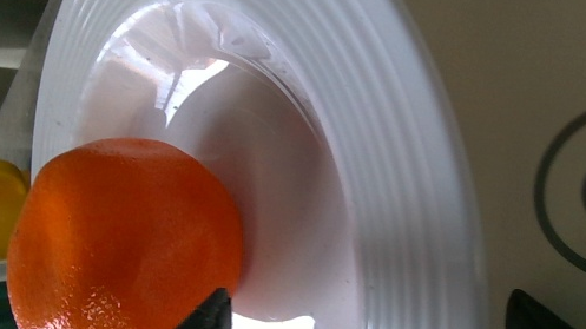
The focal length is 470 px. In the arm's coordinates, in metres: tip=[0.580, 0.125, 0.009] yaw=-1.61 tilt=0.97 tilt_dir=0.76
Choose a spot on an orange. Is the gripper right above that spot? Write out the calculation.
Orange: pixel (127, 236)
Where the gripper would land: (364, 303)
Offset right in the picture: about -0.059 m
Offset up in the picture: about 0.013 m
Picture right, in the arm's axes = (cos(yaw), sin(yaw)) = (cos(-1.61), sin(-1.61)) = (-0.039, -0.999)
Picture up, in the arm's axes = (-sin(yaw), cos(yaw)) = (0.999, -0.039)
Move = offset right * picture right + offset up * picture up = -0.059 * (-0.039, -0.999) + 0.013 * (0.999, -0.039) = (0.015, 0.058) m
New position = tip + move = (0.580, 0.125) + (0.015, 0.058) = (0.595, 0.183) m
Distance to move = sqrt(0.015^2 + 0.058^2) = 0.060 m
Lined up (within 0.02 m)? 0.060 >= 0.02, so no
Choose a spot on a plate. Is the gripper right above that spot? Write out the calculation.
Plate: pixel (242, 71)
Where the gripper would land: (364, 303)
Offset right in the picture: about -0.056 m
Offset up in the picture: about 0.066 m
Picture right, in the arm's axes = (cos(yaw), sin(yaw)) = (cos(-1.61), sin(-1.61)) = (-0.039, -0.999)
Picture up, in the arm's axes = (-sin(yaw), cos(yaw)) = (0.999, -0.039)
Move = offset right * picture right + offset up * picture up = -0.056 * (-0.039, -0.999) + 0.066 * (0.999, -0.039) = (0.068, 0.053) m
New position = tip + move = (0.580, 0.125) + (0.068, 0.053) = (0.648, 0.178) m
Distance to move = sqrt(0.068^2 + 0.053^2) = 0.086 m
Lined up (within 0.02 m)? 0.086 >= 0.02, so no
